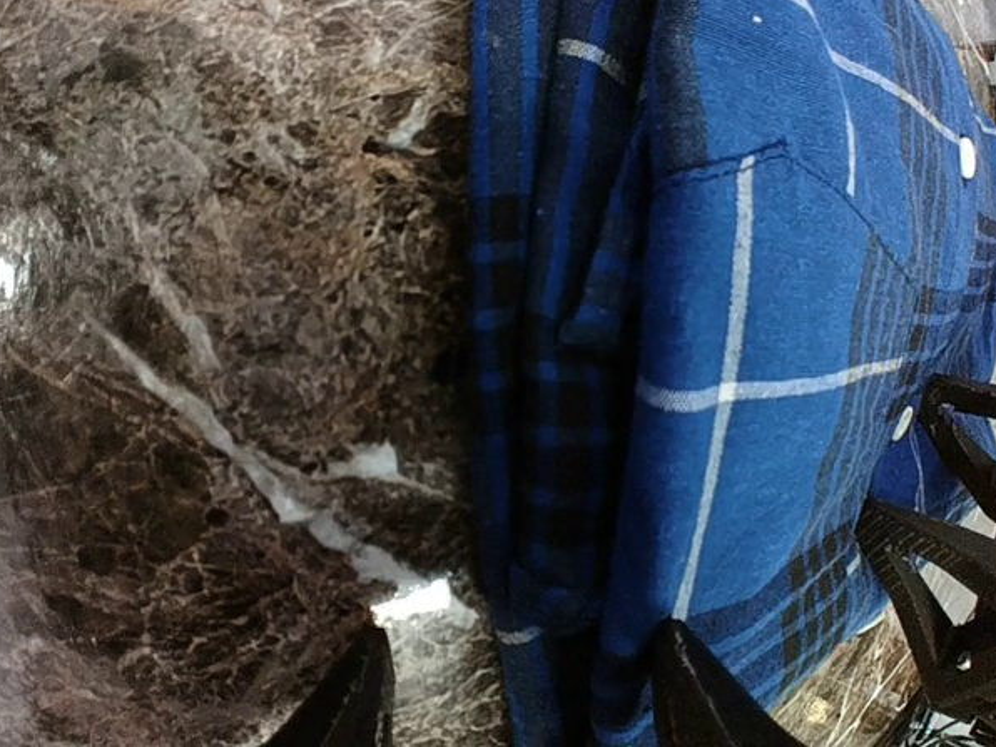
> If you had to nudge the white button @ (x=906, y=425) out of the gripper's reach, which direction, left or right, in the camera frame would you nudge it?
Right
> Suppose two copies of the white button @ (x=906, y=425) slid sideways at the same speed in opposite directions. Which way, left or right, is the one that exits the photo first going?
Right
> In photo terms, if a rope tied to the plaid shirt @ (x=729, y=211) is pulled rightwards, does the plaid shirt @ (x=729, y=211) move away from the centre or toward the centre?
Away from the centre
